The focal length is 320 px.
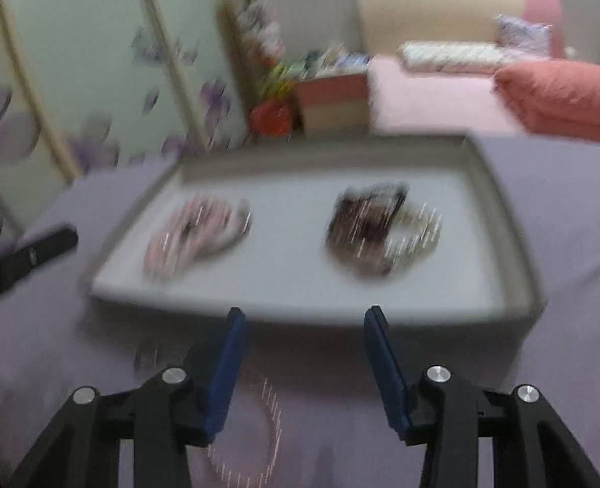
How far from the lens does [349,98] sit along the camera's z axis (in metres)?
1.74

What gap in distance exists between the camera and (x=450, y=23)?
4.751 feet

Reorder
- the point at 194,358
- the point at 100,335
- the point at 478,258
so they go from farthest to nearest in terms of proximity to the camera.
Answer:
the point at 100,335 > the point at 478,258 > the point at 194,358

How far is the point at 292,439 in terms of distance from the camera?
0.448 feet

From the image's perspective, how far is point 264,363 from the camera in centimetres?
17.3

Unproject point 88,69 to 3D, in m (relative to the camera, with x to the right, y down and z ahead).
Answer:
(-0.774, -0.628, 0.820)

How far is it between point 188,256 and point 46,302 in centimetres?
19.9

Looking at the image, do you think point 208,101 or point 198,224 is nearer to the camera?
point 198,224

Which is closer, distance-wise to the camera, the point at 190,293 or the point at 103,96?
the point at 190,293

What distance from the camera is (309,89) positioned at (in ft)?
5.77

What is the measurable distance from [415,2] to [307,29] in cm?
74.4

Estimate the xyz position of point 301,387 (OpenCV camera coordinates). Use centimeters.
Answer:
(0.1, 7.7, 15.7)

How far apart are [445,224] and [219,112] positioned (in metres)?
1.78

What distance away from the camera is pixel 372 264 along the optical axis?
0.20 meters

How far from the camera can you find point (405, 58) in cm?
147.2

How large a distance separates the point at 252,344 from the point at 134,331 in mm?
99

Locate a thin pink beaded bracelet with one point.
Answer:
[250, 438]

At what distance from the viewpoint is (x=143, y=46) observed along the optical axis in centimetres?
107.4
